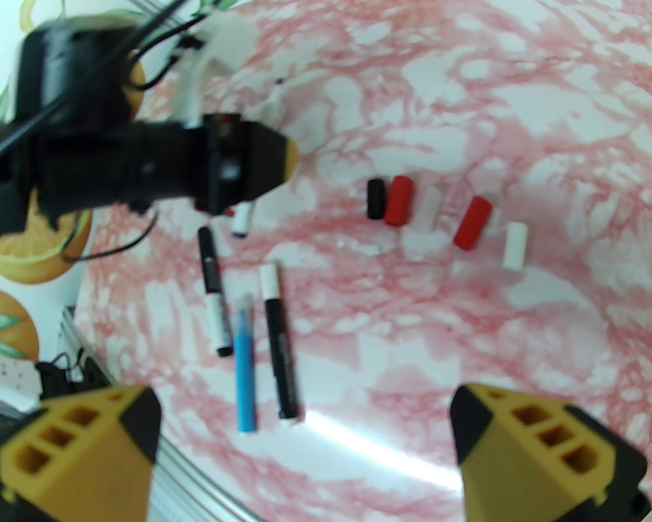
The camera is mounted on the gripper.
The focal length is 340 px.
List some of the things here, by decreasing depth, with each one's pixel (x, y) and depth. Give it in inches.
1. black marker: [218, 322], 12.5 in
2. white cap: [268, 272], 11.8 in
3. blue pen: [243, 340], 11.8 in
4. black marker: [281, 359], 10.7 in
5. black cap: [376, 189], 10.4 in
6. red cap: [401, 196], 9.8 in
7. white cap: [423, 219], 9.7 in
8. red cap: [477, 216], 8.4 in
9. white cap: [516, 238], 7.7 in

